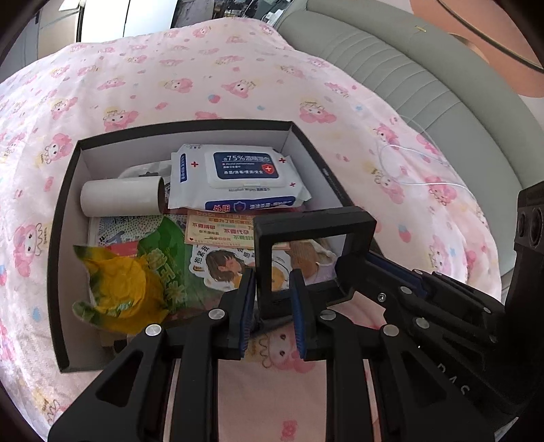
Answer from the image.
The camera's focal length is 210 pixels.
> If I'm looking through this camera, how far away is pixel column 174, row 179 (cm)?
The camera is 20.5 cm from pixel column 174, row 179.
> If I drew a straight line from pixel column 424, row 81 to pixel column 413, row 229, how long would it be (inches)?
It comes to 19.7 in.
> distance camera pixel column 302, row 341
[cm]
I'd estimate 7.1 cm.
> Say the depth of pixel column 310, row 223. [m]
About 0.105 m.
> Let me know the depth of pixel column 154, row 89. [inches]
That's 14.7 in.
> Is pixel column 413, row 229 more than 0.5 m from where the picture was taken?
no
